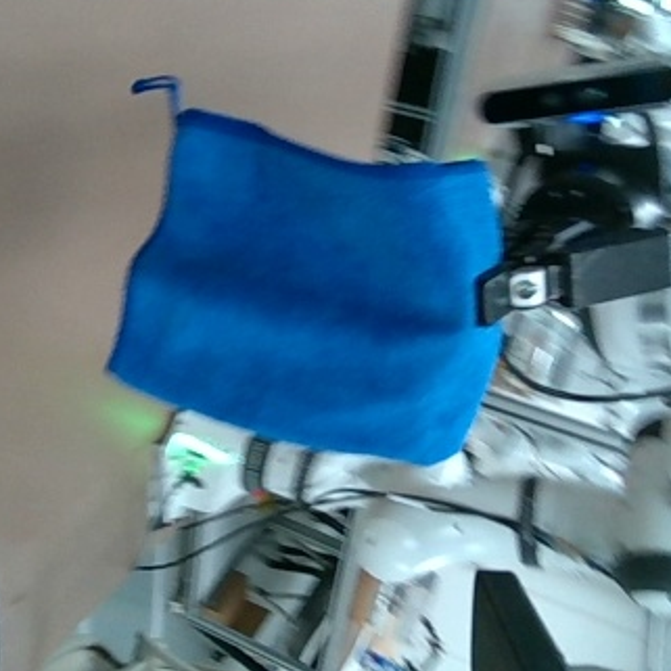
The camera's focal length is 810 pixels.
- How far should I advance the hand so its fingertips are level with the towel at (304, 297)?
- Roughly 10.3 inches.
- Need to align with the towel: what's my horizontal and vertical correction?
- Right: 0.8 inches; up: 1.8 inches.
